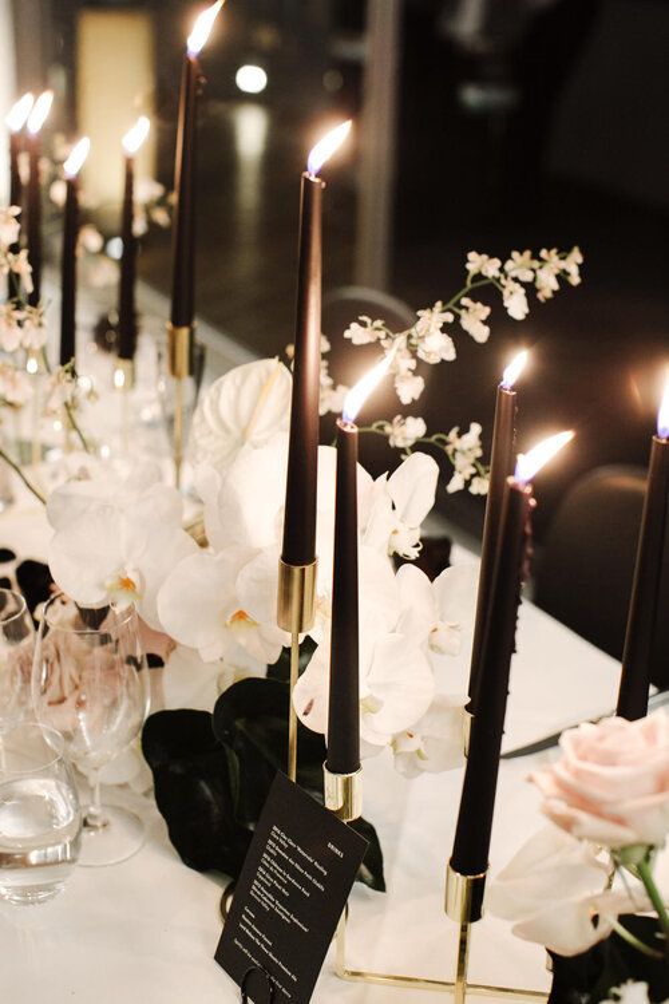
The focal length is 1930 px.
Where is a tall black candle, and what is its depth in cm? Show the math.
Location: (305, 363)
Endpoints: (297, 564), (337, 126)
Span in the image = √((337 - 297)² + (564 - 126)²) = 440 px
Physical span ≈ 25.7 cm
Distance from the camera = focal length · physical span / span in the image = 1930 · 25.7 / 440 = 112.7 cm
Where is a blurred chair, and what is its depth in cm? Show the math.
Location: (593, 554)
Endpoints: (582, 635), (612, 466)
Span in the image = √((612 - 582)² + (635 - 466)²) = 172 px
Physical span ≈ 18.3 cm
Distance from the camera = focal length · physical span / span in the image = 1930 · 18.3 / 172 = 205.3 cm
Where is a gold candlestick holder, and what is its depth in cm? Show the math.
Location: (296, 625)
Endpoints: (291, 778), (299, 566)
Span in the image = √((299 - 291)² + (778 - 566)²) = 212 px
Physical span ≈ 12.9 cm
Distance from the camera = focal length · physical span / span in the image = 1930 · 12.9 / 212 = 117.4 cm
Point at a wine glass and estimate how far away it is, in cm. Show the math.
Location: (94, 708)
Endpoints: (80, 607), (113, 864)
Span in the image = √((113 - 80)² + (864 - 607)²) = 259 px
Physical span ≈ 17.9 cm
Distance from the camera = focal length · physical span / span in the image = 1930 · 17.9 / 259 = 133.4 cm
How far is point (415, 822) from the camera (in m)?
1.45
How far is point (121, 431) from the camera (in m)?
2.07
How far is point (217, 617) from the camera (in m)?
1.30
